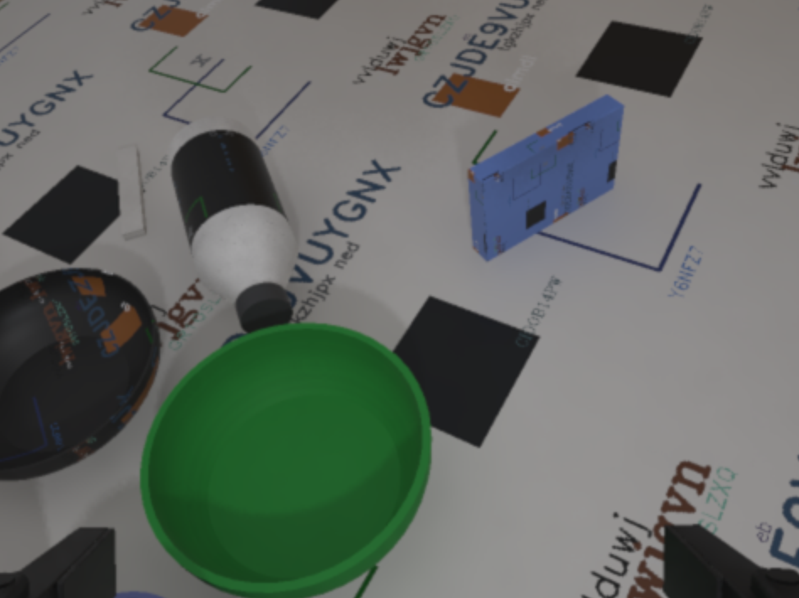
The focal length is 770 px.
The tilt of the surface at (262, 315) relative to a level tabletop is 90 degrees.
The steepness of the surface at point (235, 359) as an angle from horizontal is 84 degrees.
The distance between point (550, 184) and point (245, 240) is 7 inches.
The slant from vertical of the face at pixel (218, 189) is 86 degrees.
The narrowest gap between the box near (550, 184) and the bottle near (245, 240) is 4 inches.
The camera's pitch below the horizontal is 51 degrees.
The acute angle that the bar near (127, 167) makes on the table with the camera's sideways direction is 74 degrees.
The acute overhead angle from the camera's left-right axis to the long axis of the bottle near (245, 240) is 70 degrees.
